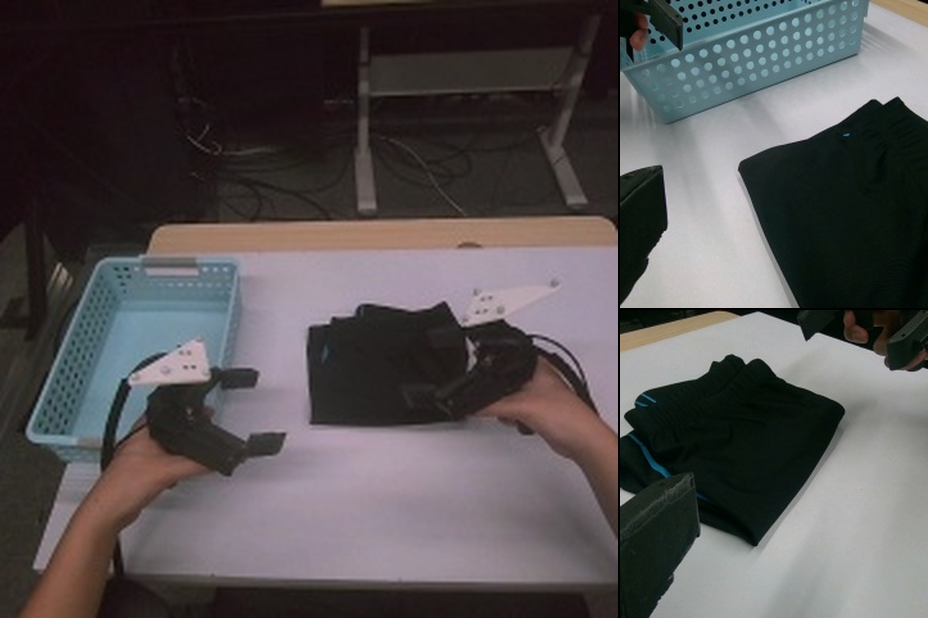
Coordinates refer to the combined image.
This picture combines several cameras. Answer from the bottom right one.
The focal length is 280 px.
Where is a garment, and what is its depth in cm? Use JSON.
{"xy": [729, 439], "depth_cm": 26.8}
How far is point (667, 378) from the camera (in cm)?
35.4
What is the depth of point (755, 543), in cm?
20.3
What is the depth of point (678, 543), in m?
0.07
